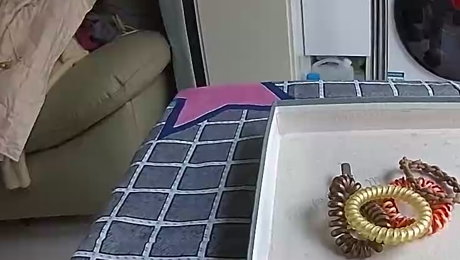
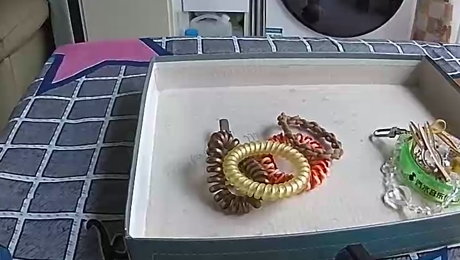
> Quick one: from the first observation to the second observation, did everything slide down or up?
up
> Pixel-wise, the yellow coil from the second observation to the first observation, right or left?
right
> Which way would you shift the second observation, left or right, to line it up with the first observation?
right
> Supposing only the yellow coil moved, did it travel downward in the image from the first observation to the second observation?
no
